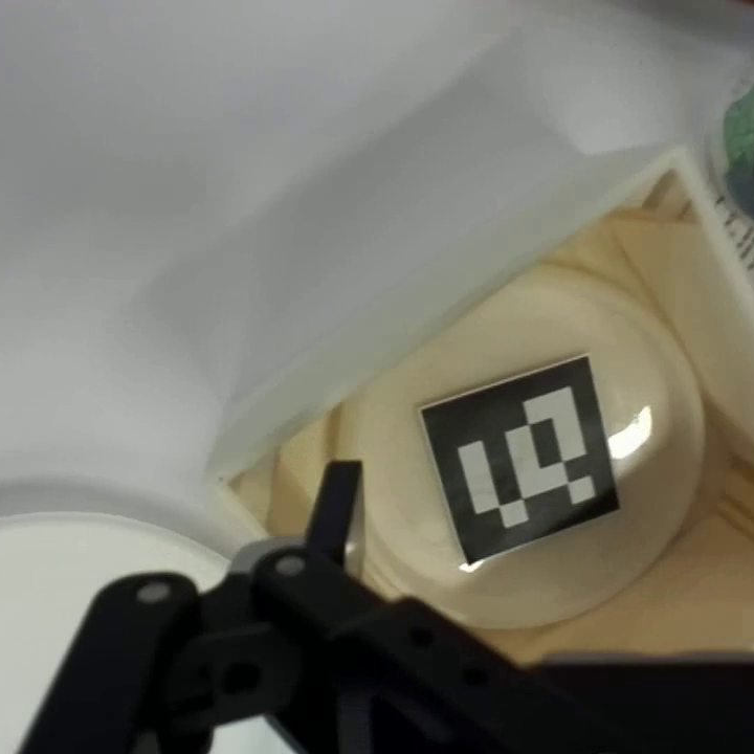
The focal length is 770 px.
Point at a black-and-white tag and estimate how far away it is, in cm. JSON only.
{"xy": [514, 433], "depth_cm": 25.0}
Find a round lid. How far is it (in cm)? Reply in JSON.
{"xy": [514, 567], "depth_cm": 26.3}
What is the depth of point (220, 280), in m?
0.225
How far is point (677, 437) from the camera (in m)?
0.262
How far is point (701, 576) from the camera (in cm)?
26.4
